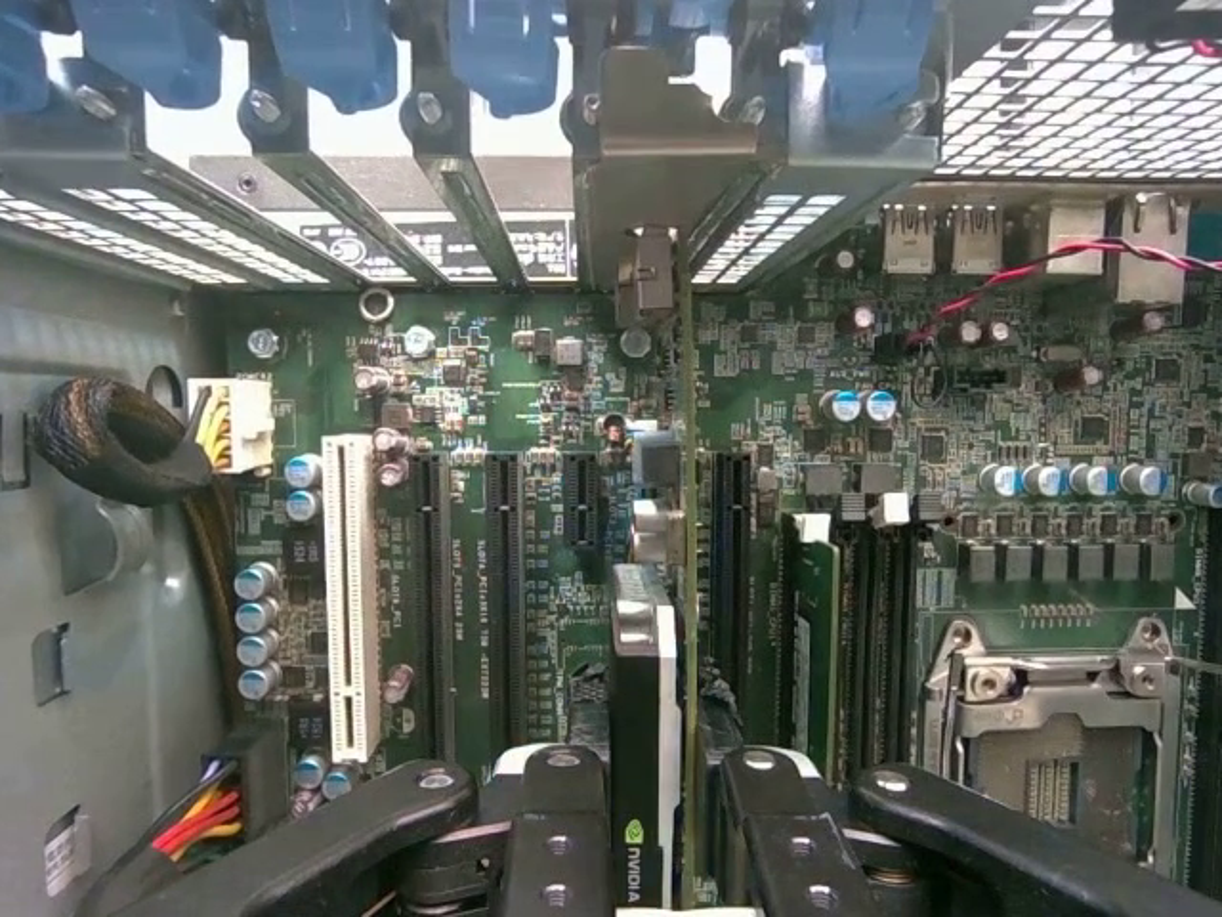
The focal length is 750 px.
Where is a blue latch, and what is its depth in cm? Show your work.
Position in the image: (337, 46)
Opposite edges: (279, 57), (396, 57)
Span in pixels = 396 - 279 = 117 px
Real span: about 1.3 cm
Depth = focal length * real span / span in pixels = 750 * 1.3 / 117 = 8.3 cm
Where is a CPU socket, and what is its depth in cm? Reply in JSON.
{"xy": [1053, 736], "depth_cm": 21.4}
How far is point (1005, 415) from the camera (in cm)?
20.9
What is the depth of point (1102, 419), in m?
0.209
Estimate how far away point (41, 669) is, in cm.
14.3
